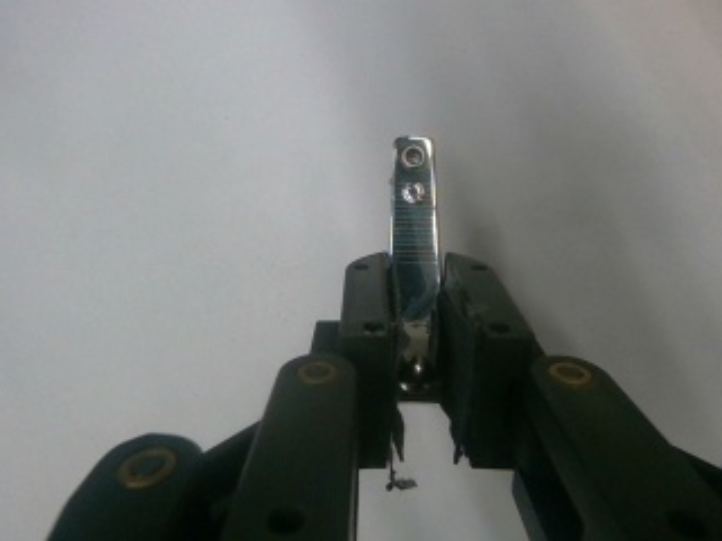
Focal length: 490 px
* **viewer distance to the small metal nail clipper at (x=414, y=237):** 8.9 centimeters
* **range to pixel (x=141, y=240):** 16.3 centimeters
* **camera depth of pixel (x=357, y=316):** 7.9 centimeters
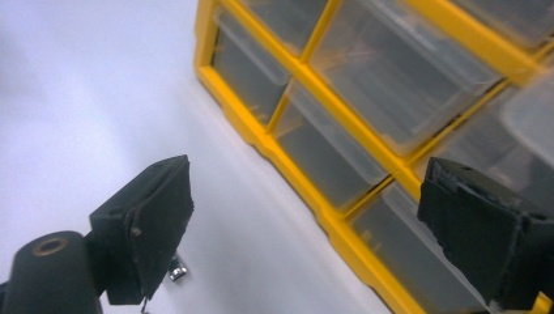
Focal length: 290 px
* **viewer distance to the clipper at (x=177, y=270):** 21.8 centimeters
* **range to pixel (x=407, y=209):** 21.7 centimeters
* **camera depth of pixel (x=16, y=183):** 22.4 centimeters
